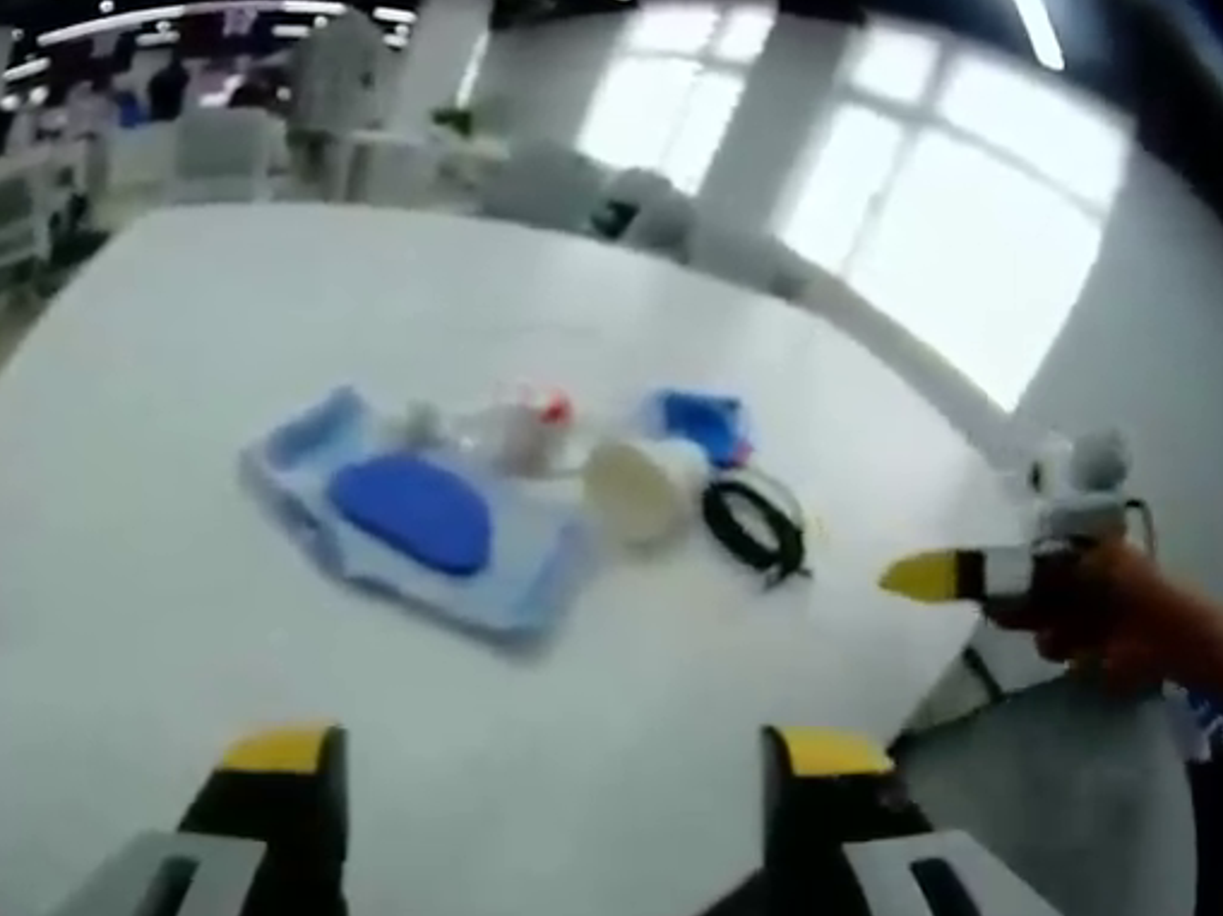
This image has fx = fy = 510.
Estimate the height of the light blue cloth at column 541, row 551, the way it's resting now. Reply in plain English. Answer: It stands 0.9 inches high.
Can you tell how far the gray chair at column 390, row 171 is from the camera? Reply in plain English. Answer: I'd say 91.5 inches.
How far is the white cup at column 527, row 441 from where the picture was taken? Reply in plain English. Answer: 14.0 inches from the camera.
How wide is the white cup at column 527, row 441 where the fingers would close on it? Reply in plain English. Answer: Roughly 1.7 inches.
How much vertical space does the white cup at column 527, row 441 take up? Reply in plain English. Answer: It stands 1.8 inches high.
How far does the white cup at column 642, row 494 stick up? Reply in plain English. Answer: It's 2.4 inches tall.
